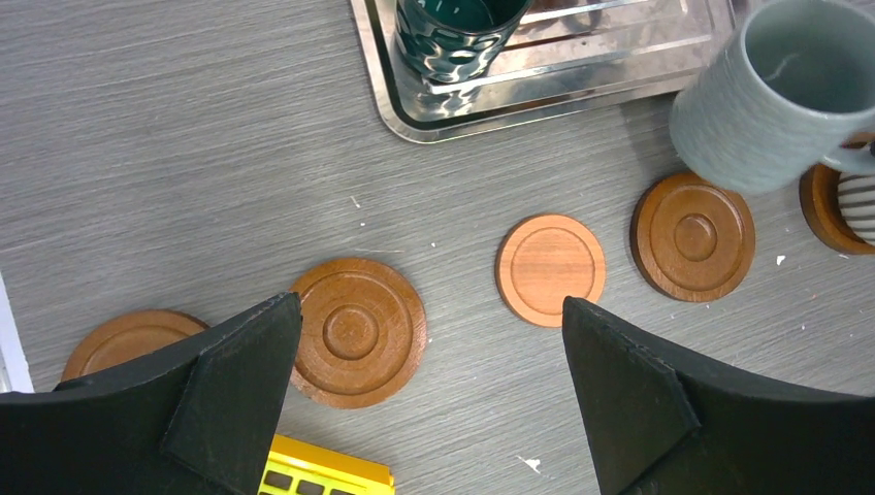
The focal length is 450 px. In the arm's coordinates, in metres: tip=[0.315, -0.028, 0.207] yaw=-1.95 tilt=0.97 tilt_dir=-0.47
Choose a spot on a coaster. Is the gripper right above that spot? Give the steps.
Coaster: at (362, 335)
Going straight down, the gripper lands at: (400, 297)
Offset right in the image ≈ -0.028 m
Offset up in the image ≈ -0.028 m
Image right, in the arm's axes = (cos(yaw), sin(yaw)) = (cos(-1.95), sin(-1.95)) = (-0.370, -0.929)
Image up, in the arm's axes = (-sin(yaw), cos(yaw)) = (0.929, -0.370)
Move = offset right × image right + offset up × image up = -0.028 × (-0.370, -0.929) + (-0.028) × (0.929, -0.370) = (-0.016, 0.036) m
Goal = tip + move = (0.315, -0.028) + (-0.016, 0.036) = (0.299, 0.008) m
Length of the move = √((-0.016)² + 0.036²) = 0.039 m
Lined up (within 0.02 m)? 0.039 ≥ 0.02, so no
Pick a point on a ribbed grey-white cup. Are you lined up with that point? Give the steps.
Ribbed grey-white cup: at (770, 108)
Going straight down, the gripper lands at: (400, 297)
Offset right in the image ≈ 0.205 m
Offset up in the image ≈ 0.109 m
Image right, in the arm's axes = (cos(yaw), sin(yaw)) = (cos(-1.95), sin(-1.95)) = (-0.370, -0.929)
Image up, in the arm's axes = (-sin(yaw), cos(yaw)) = (0.929, -0.370)
Move = offset right × image right + offset up × image up = 0.205 × (-0.370, -0.929) + 0.109 × (0.929, -0.370) = (0.025, -0.231) m
Goal = tip + move = (0.315, -0.028) + (0.025, -0.231) = (0.340, -0.259) m
Length of the move = √(0.025² + (-0.231)²) = 0.232 m
Lined up (within 0.02 m)? 0.232 ≥ 0.02, so no
